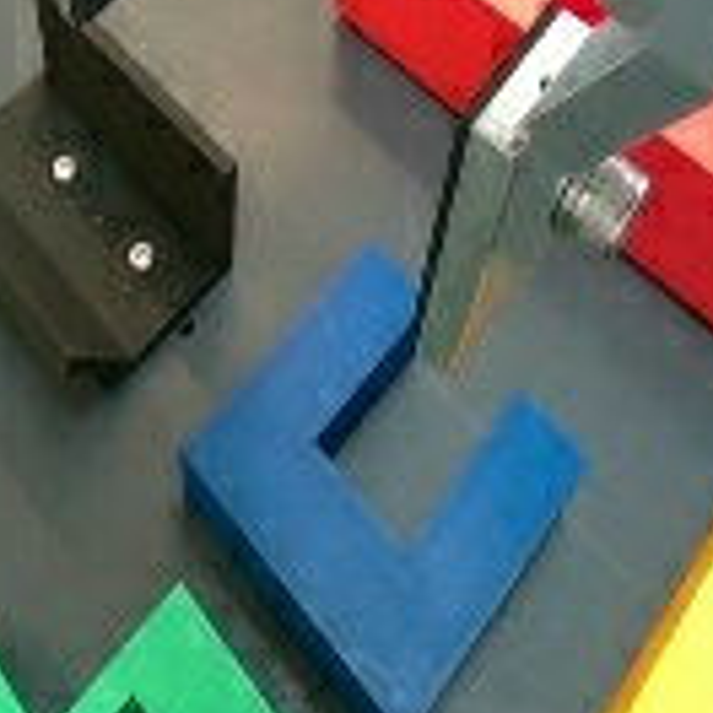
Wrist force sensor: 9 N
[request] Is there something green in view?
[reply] Yes, there is something green at the bottom left.
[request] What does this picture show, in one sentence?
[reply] A blue U-shaped block lies on a grey surface beside a metal gripper part, with a black bracket and parts of red, green and yellow objects around it.
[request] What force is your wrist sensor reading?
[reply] 9 N
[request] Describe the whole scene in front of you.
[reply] A blue U-shaped block sits on a dark grey surface, with a metal gripper finger reaching in from the upper right. A black angled bracket with two shiny screws is at the upper left. Parts of red, green and yellow objects show around the edges.
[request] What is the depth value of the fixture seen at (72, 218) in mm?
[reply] Approximately 343mm.
